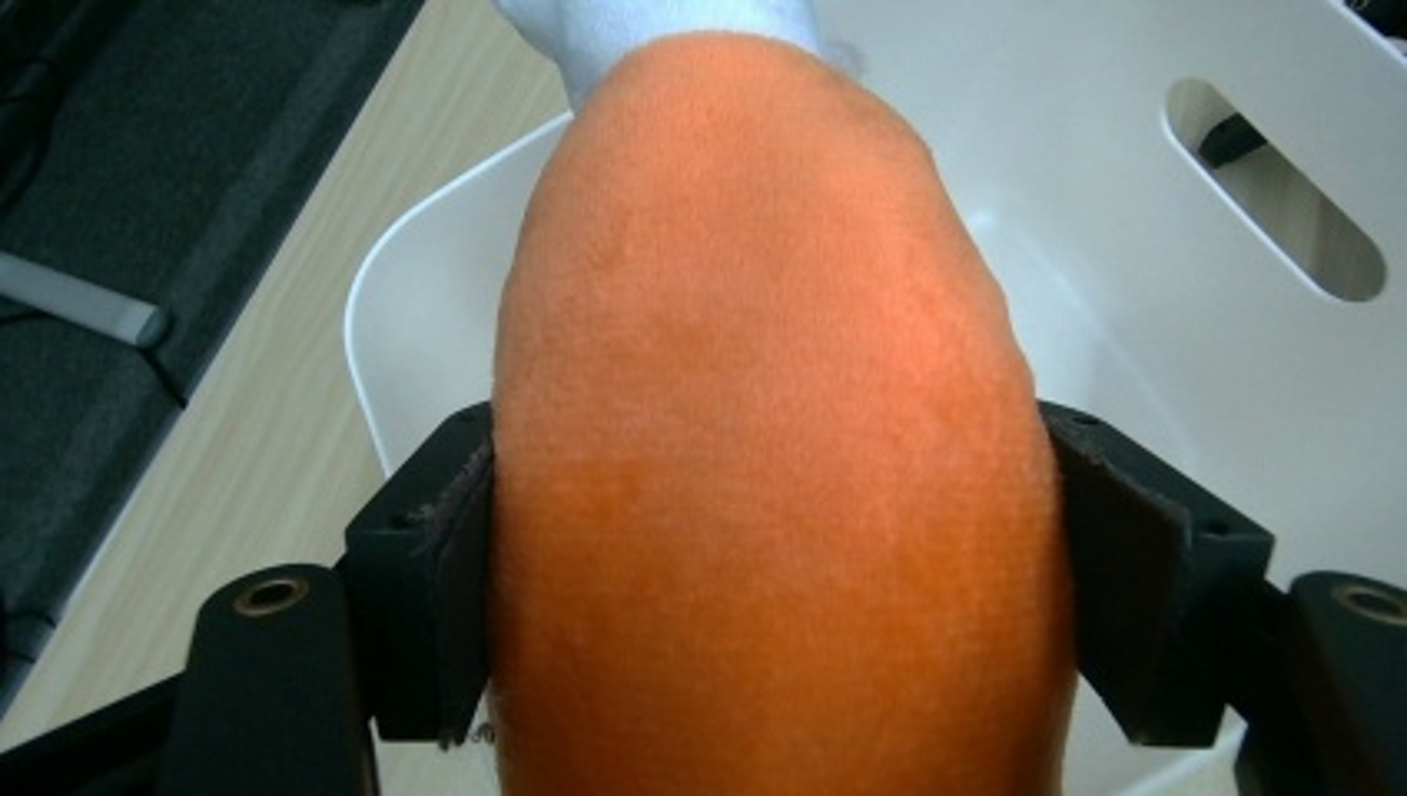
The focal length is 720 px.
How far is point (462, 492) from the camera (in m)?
0.07
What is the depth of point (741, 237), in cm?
7.6
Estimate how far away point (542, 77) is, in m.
0.38
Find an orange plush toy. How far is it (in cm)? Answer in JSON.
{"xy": [771, 449], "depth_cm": 6.8}
